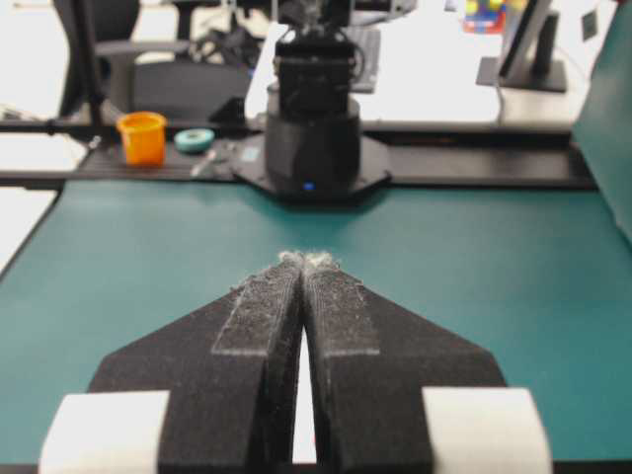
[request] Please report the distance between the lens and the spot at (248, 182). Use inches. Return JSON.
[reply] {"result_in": 32.6}
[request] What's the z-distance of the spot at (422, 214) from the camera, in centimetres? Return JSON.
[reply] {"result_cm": 79.7}
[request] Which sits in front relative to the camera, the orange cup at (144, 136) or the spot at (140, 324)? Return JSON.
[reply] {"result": "spot at (140, 324)"}
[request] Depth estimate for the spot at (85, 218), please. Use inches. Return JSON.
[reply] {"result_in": 30.0}
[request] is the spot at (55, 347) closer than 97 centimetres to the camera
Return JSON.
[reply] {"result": true}
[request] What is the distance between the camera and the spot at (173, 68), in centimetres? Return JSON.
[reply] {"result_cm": 194.3}
